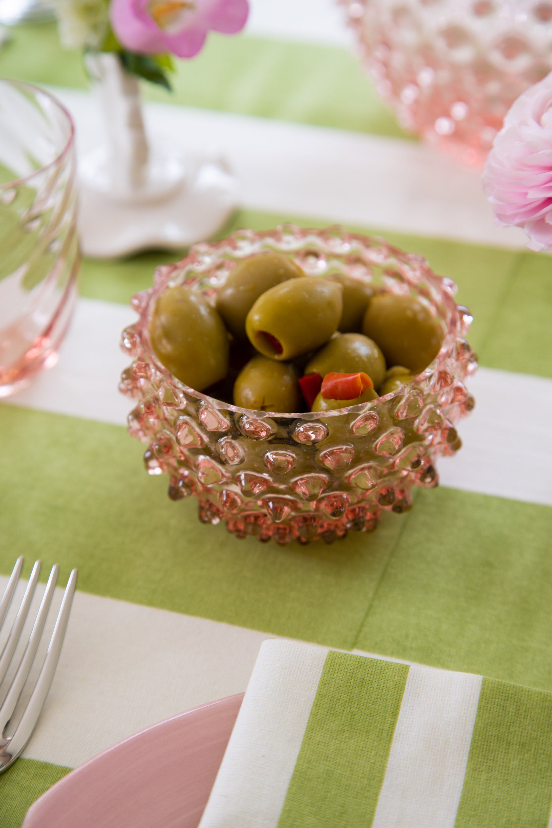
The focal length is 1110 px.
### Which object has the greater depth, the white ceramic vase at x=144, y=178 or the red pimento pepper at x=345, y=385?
The white ceramic vase sits farther back.

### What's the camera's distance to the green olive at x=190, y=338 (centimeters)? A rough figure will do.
Approximately 37 centimeters.

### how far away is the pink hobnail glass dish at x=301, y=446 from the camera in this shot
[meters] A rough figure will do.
It's about 0.34 meters away.

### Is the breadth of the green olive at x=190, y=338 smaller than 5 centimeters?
Yes

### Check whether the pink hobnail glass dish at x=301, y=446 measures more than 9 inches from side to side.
No

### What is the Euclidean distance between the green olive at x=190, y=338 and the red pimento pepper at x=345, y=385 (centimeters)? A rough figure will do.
Looks like 6 centimeters.

